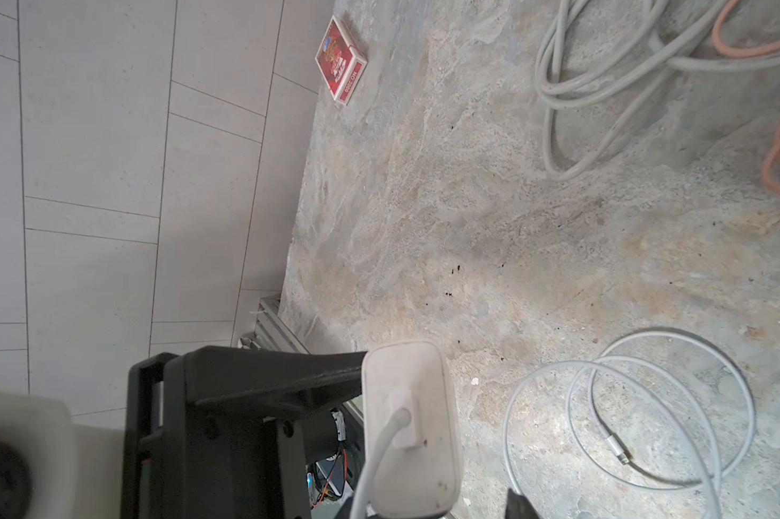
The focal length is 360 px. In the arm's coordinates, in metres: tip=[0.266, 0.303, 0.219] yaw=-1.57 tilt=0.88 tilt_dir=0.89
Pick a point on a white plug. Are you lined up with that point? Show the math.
White plug: at (408, 437)
Spot straight below the gripper: (454, 503)
Offset right in the picture ≈ -0.011 m
Offset up in the picture ≈ 0.016 m
Picture right, in the arm's axes = (cos(yaw), sin(yaw)) = (cos(-1.57), sin(-1.57)) = (0.001, -1.000)
Picture up, in the arm's axes = (-sin(yaw), cos(yaw)) = (1.000, 0.001)
Move = offset right * picture right + offset up * picture up = -0.011 * (0.001, -1.000) + 0.016 * (1.000, 0.001) = (0.016, 0.011) m
Target = tip + move = (0.266, 0.303) + (0.016, 0.011) = (0.282, 0.314) m
Distance to move = sqrt(0.016^2 + 0.011^2) = 0.019 m
Lined up (within 0.02 m)? 0.019 < 0.02, so yes
